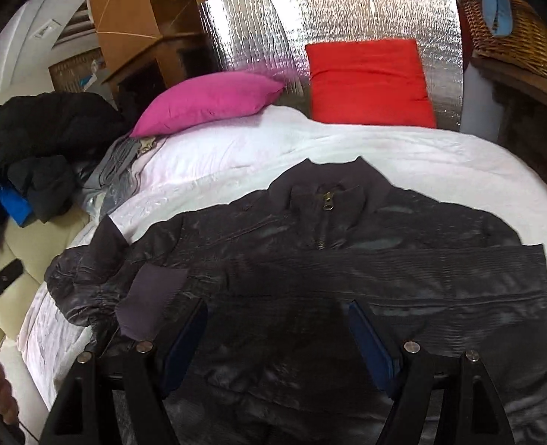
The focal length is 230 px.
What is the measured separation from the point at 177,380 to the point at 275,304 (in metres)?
0.127

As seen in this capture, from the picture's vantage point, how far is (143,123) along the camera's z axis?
530 mm

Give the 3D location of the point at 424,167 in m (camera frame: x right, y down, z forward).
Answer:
(0.252, -0.096, 0.317)

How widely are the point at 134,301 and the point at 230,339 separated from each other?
11.3cm

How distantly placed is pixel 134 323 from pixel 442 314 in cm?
27.4

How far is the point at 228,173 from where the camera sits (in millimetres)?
458

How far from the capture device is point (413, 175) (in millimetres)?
309

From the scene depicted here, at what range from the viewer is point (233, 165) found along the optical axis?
492mm

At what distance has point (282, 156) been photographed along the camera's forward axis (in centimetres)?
46.5

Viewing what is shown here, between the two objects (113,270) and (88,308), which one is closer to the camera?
(88,308)

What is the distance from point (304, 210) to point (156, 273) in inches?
7.14

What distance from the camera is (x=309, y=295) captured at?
0.182m

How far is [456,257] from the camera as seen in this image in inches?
6.34

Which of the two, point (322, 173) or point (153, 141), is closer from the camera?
point (322, 173)

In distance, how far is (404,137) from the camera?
0.420 meters

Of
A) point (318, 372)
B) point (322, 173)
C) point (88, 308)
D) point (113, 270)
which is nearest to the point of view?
point (318, 372)

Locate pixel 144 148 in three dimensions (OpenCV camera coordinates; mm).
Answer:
(-379, -223, 577)

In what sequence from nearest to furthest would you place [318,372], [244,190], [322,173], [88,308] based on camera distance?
[318,372], [88,308], [322,173], [244,190]

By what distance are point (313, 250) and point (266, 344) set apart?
0.099m

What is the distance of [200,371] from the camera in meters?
0.148

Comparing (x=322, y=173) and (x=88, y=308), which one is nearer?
(x=88, y=308)

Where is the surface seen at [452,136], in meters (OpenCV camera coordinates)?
(0.445, -0.224, 0.416)

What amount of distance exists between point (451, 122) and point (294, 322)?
3.126 feet
